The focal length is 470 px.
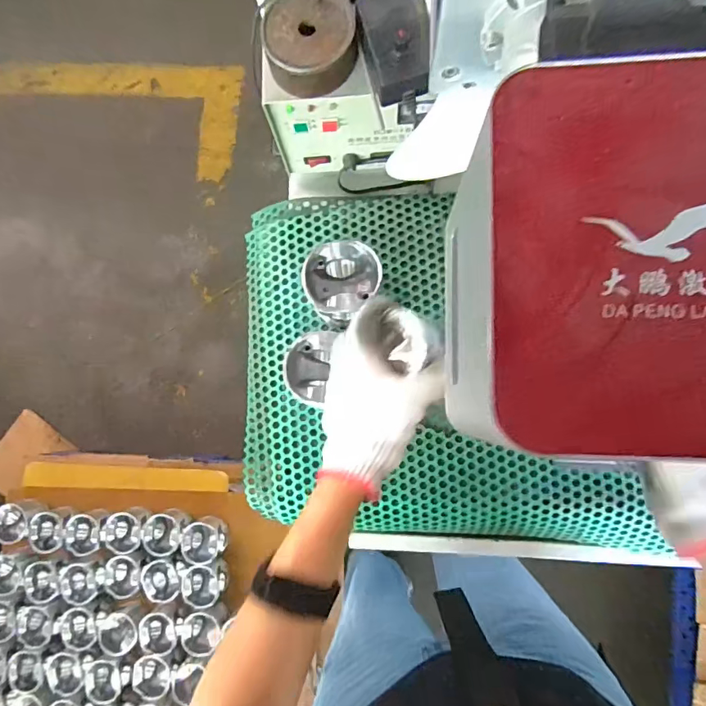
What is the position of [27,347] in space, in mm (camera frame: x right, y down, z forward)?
(-977, -15, 1363)

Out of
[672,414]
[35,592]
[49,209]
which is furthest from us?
[49,209]

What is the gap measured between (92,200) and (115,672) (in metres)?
1.22

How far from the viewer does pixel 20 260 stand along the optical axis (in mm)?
1371

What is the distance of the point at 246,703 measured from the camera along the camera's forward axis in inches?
11.41

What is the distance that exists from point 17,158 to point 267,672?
1.67 meters

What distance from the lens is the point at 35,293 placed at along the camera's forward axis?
4.464ft

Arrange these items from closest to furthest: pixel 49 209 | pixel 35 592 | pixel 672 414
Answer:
pixel 672 414 → pixel 35 592 → pixel 49 209

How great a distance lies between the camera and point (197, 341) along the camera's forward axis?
132.3 cm

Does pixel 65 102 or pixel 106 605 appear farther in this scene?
pixel 65 102

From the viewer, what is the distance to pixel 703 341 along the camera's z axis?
0.14m

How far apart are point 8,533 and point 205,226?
0.93 metres

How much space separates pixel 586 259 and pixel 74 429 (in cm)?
152.6

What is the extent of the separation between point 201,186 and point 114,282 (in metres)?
0.38

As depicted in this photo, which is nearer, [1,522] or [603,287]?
[603,287]

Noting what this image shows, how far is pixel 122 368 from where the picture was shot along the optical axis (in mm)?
1352

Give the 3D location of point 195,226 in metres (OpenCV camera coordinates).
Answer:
(-0.472, -0.373, 1.397)

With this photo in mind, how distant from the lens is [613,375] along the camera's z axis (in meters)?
0.14

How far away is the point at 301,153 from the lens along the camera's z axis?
553 mm

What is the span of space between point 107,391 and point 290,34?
1.22 m

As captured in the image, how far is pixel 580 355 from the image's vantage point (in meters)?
0.14

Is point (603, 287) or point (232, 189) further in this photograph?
point (232, 189)

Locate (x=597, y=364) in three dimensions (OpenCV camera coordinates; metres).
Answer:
(0.071, 0.004, 0.143)
